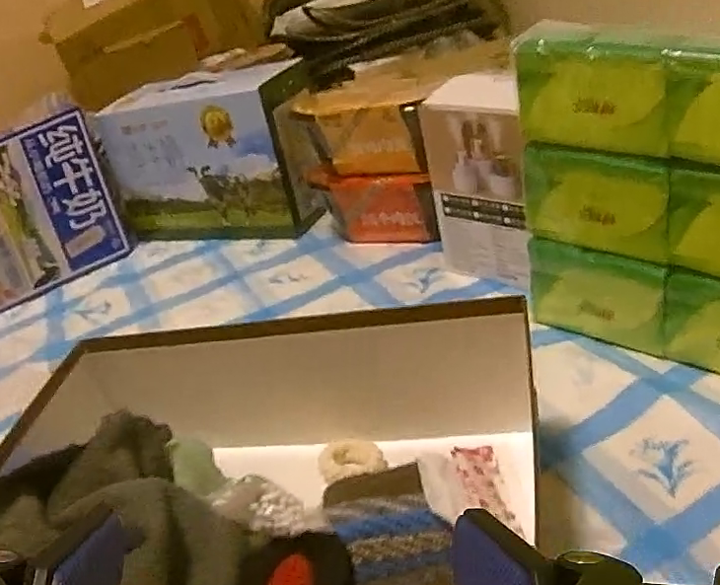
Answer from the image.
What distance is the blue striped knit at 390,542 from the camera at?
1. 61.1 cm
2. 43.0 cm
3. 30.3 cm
2
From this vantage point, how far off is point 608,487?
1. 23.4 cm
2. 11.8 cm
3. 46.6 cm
3
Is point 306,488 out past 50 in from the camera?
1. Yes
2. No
2
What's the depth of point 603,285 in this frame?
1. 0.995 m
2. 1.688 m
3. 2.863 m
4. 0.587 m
4
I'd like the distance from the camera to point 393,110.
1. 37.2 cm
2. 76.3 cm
2
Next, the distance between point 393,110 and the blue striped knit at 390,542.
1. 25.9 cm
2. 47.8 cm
2
